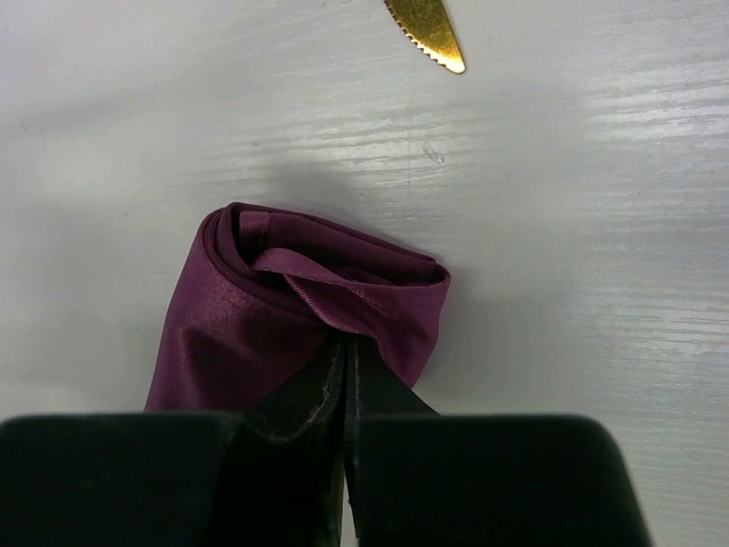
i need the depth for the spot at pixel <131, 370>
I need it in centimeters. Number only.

20.2

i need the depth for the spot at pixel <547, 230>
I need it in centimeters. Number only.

13.0

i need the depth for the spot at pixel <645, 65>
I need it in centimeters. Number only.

11.3

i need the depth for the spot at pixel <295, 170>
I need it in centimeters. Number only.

15.1

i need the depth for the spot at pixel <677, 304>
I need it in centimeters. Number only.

12.4

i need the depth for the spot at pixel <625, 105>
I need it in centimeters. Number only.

11.6

